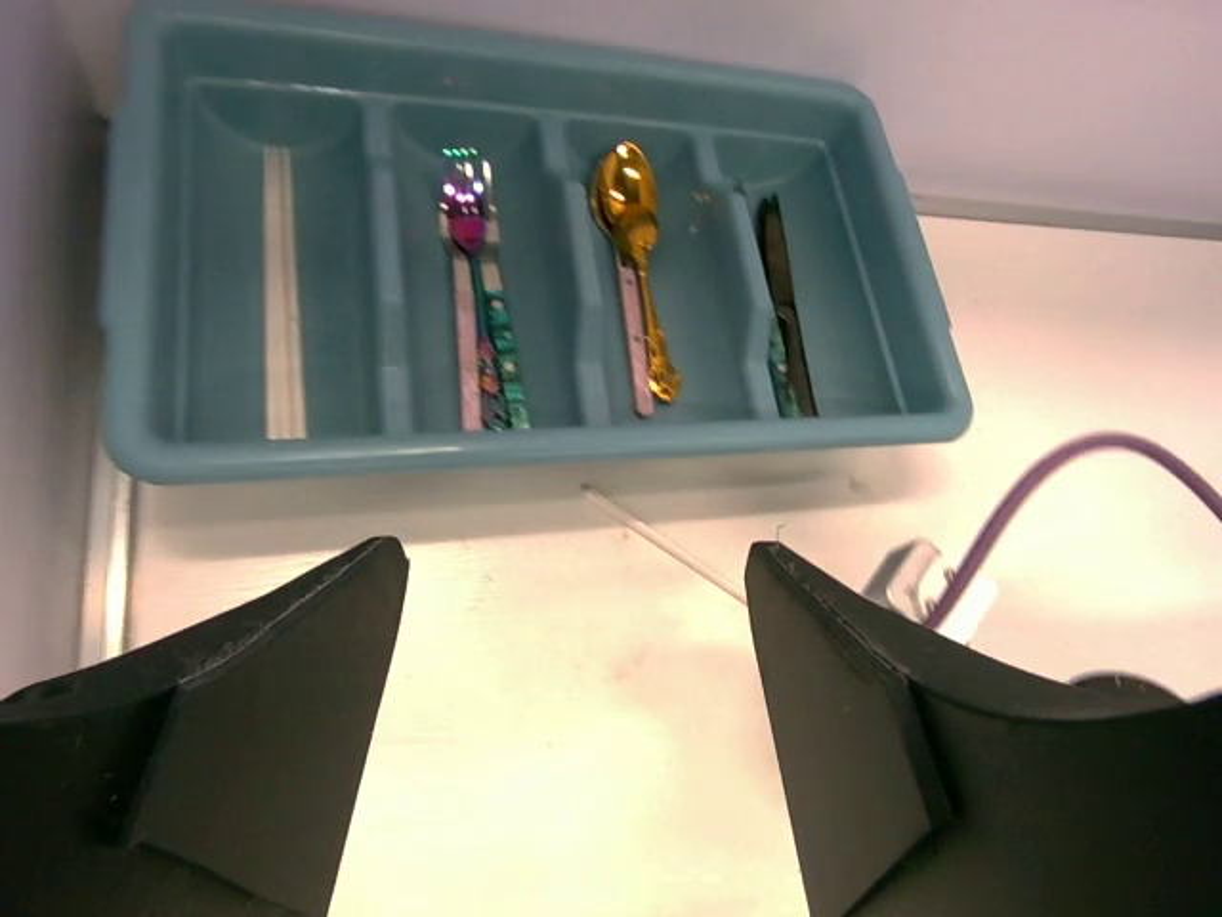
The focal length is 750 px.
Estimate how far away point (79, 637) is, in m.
0.397
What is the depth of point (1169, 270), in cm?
76.5
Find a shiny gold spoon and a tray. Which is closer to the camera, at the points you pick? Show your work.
Shiny gold spoon: pixel (625, 186), depth: about 55.4 cm
Tray: pixel (358, 100), depth: about 48.4 cm
Comparison: 48.4 < 55.4
Closer to the camera: tray
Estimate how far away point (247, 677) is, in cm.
8.5
